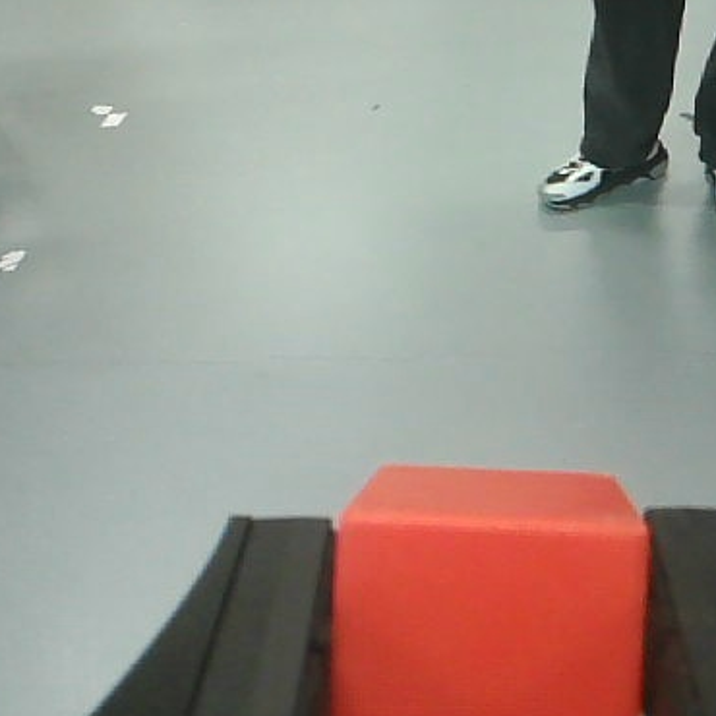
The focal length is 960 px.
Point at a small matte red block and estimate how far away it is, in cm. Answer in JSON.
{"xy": [488, 631], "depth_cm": 10.2}
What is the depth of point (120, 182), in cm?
215.4
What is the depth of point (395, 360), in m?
1.59
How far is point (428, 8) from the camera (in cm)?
270.8
